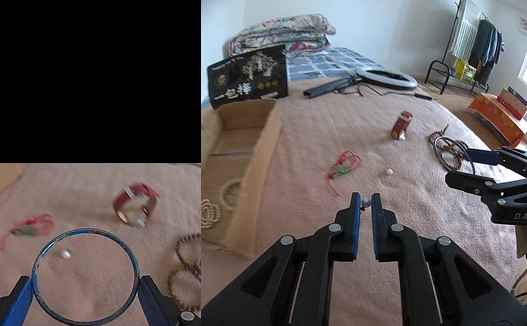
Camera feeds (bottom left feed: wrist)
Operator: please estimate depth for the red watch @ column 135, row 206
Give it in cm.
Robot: 27.4 cm
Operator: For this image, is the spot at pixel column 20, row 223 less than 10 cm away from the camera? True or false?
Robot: false
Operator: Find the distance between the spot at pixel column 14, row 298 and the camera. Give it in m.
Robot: 0.089 m
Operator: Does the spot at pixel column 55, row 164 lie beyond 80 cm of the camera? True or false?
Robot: false
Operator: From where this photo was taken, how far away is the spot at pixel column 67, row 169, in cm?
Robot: 34.0 cm
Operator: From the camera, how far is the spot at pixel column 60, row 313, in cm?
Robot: 18.1 cm
